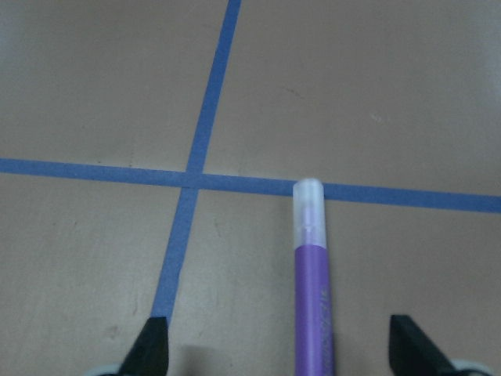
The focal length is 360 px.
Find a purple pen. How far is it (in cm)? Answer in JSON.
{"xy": [314, 321], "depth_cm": 15.2}
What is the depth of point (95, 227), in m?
0.19
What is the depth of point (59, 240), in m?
0.19
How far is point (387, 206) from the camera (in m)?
0.19
